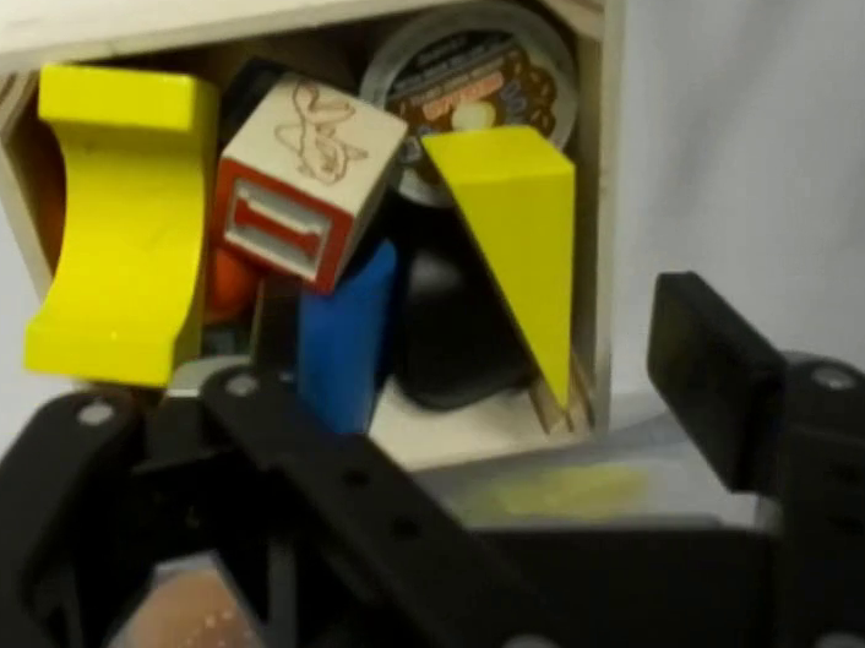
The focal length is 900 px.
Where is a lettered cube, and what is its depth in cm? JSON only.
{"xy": [303, 178], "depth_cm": 17.6}
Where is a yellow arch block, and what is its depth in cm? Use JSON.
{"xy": [126, 218], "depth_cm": 18.4}
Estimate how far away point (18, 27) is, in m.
0.18
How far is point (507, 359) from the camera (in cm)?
23.5
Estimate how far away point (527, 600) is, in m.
0.07
